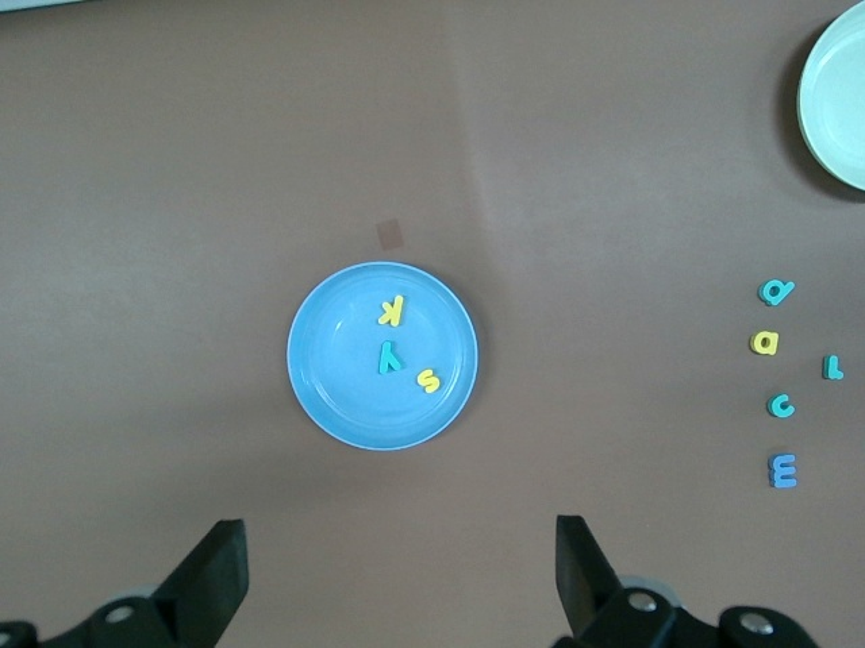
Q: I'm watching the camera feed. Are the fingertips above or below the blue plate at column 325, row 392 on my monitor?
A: below
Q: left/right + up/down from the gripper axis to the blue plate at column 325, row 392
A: left by 11.0 cm / down by 4.0 cm
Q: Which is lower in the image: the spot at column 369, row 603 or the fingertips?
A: the spot at column 369, row 603
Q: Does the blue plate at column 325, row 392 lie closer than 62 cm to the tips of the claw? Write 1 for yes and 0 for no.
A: 1
